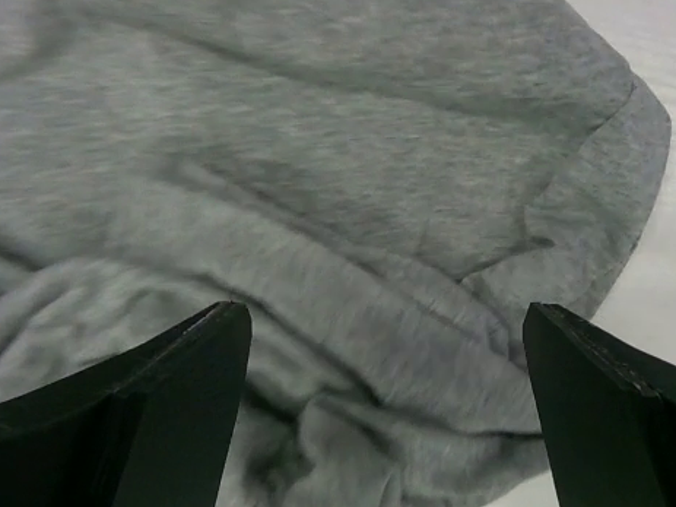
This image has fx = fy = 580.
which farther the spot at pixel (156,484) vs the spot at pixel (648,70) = The spot at pixel (648,70)
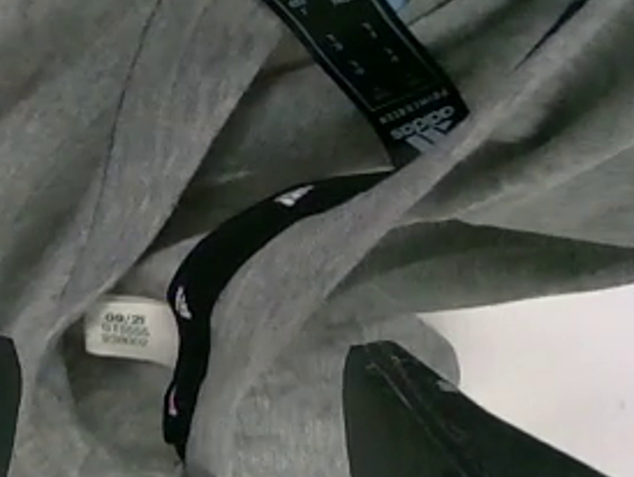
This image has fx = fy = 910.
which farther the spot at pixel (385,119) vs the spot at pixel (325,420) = The spot at pixel (325,420)
